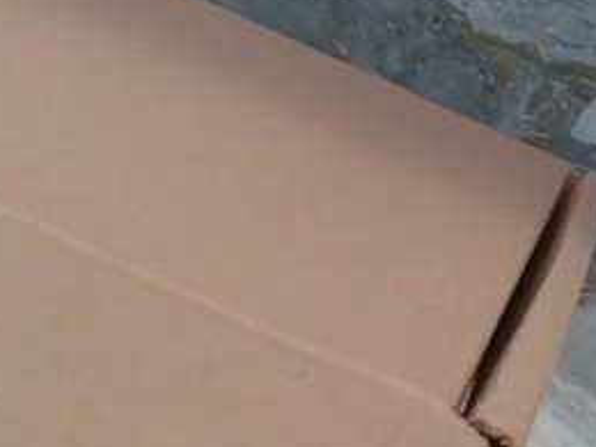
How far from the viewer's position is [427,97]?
21.3 cm

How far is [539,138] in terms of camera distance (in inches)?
8.05

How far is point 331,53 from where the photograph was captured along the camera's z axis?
222 mm

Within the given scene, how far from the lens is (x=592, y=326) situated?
19.0cm

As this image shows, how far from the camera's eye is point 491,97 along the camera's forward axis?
0.689 feet
